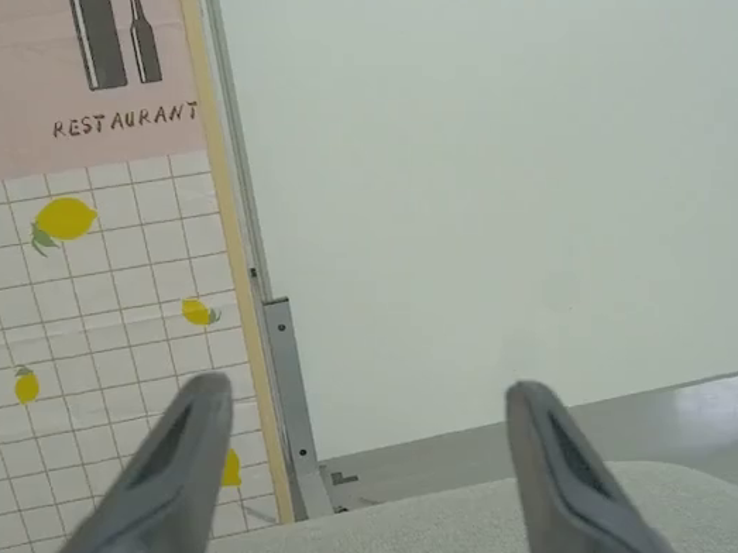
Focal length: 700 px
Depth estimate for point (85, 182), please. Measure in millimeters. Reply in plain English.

From where the picture was taken, point (85, 182) is about 831 mm away.

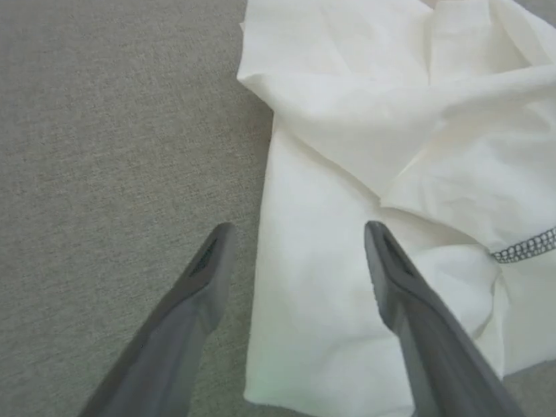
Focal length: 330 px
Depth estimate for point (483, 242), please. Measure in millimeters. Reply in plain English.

From where the picture was taken, point (483, 242) is about 141 mm away.

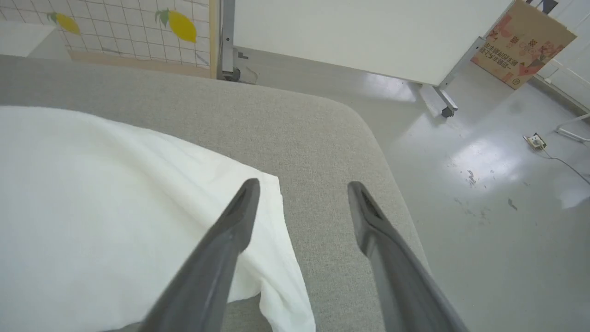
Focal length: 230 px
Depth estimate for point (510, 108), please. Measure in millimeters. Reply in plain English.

From where the picture was taken, point (510, 108) is about 1456 mm away.

